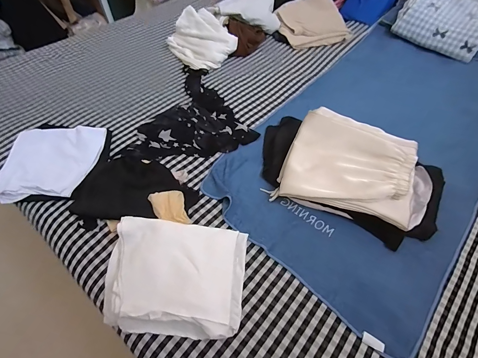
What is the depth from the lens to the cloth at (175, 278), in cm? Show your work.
Edge pixels: (105, 278), (243, 278)
True size across the line of sight ≈ 30.1 cm
Size in pixels = 243 - 105 = 138 px
Focal length ≈ 280 px
Distance = focal length × true size / size in pixels = 280 × 30.1 / 138 = 61.1 cm
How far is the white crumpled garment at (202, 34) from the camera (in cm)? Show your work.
Edge pixels: (178, 17), (225, 59)
True size across the line of sight ≈ 27.5 cm
Size in pixels = √((225 - 178)² + (59 - 17)²) = 63 px
Distance = focal length × true size / size in pixels = 280 × 27.5 / 63 = 122.2 cm
